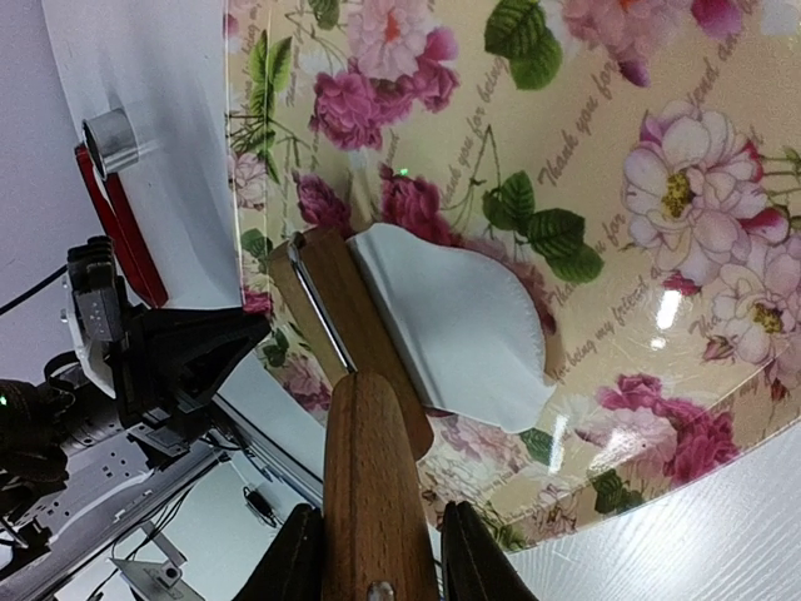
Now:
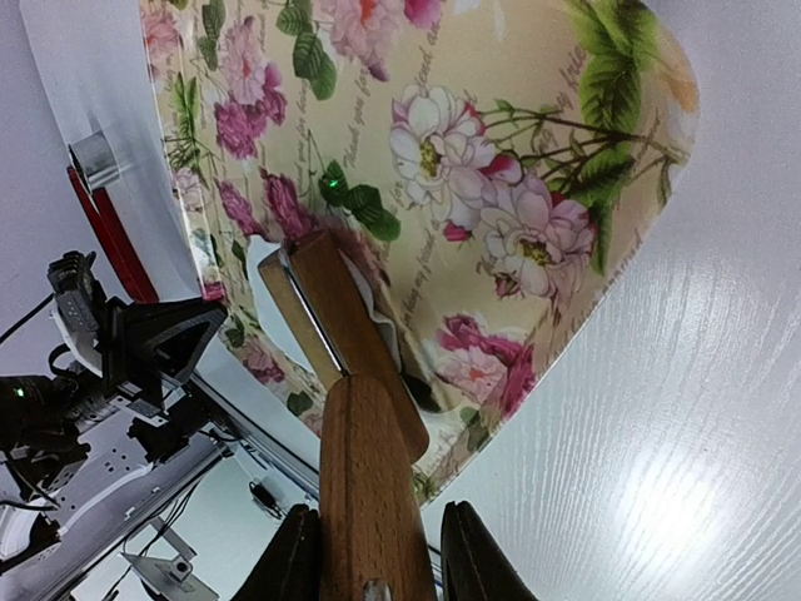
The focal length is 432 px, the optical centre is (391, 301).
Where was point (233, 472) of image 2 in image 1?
[228, 477]
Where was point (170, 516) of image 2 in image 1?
[161, 520]
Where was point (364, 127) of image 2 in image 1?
[589, 137]
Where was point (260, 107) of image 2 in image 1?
[406, 84]
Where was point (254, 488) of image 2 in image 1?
[249, 494]
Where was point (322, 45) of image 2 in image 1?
[544, 18]
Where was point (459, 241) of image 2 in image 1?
[681, 295]
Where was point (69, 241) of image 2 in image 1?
[73, 227]
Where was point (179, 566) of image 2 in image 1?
[168, 572]
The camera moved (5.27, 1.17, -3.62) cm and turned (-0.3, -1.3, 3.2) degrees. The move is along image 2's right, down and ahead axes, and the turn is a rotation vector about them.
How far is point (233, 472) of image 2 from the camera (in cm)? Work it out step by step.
Same point in image 1: (228, 477)
Lens distortion: too large to triangulate
Depth by eye: about 98.9 cm
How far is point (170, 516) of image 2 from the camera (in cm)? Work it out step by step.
Same point in image 1: (161, 520)
Lens distortion: too large to triangulate
Depth by eye: about 84.4 cm
